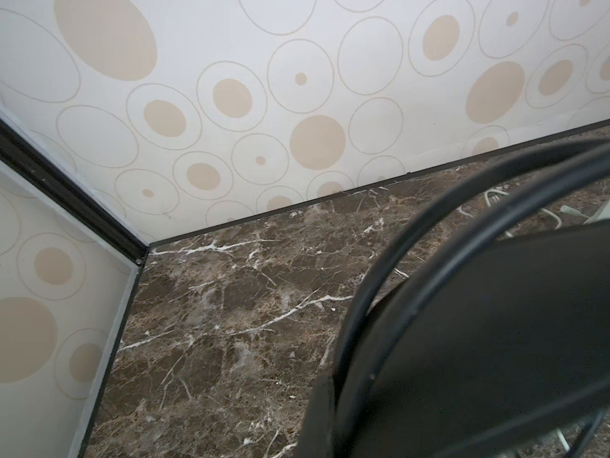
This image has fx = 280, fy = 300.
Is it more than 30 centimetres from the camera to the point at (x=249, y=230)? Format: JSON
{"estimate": true}

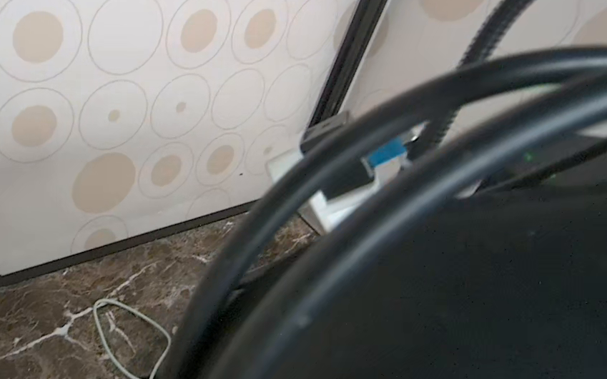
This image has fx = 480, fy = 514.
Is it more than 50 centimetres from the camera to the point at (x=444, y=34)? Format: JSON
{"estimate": true}

